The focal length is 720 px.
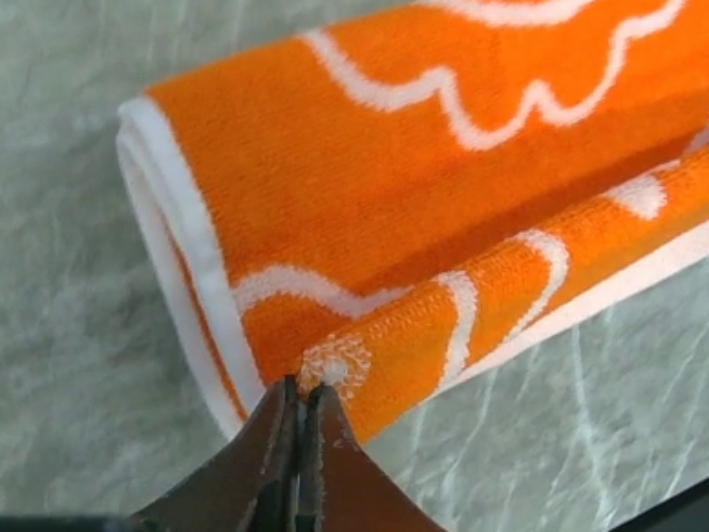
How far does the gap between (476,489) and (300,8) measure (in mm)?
182

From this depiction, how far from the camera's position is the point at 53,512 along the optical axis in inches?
7.50

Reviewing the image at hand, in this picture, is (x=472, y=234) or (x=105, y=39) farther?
(x=472, y=234)

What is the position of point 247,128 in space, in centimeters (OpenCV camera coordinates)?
(-2.6, -3.3, 17.7)

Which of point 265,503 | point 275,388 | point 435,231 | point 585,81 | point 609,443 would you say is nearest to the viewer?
point 265,503

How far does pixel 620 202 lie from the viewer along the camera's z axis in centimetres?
19.3

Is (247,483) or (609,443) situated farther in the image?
(609,443)

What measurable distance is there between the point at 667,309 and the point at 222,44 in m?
0.22

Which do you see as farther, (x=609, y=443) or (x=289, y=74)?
(x=609, y=443)

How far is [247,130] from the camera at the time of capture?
177 mm

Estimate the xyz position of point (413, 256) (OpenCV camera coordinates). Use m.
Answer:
(0.017, -0.002, 0.205)

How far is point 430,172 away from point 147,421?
0.351 ft

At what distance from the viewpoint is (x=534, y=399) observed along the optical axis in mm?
277

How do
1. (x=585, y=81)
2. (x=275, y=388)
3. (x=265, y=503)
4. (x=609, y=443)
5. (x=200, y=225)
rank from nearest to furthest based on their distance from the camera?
(x=265, y=503) < (x=275, y=388) < (x=200, y=225) < (x=585, y=81) < (x=609, y=443)

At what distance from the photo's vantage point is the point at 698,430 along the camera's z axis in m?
0.34

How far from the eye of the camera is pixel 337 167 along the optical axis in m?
0.19

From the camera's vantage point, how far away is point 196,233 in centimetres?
16.6

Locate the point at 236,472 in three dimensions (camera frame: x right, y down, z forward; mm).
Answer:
(-16, 28, 94)

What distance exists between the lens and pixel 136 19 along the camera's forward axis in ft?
0.58

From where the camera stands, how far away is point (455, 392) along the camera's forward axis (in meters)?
0.26

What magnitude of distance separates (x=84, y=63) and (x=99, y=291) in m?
0.06

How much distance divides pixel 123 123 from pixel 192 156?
18 millimetres

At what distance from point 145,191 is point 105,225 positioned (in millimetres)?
16
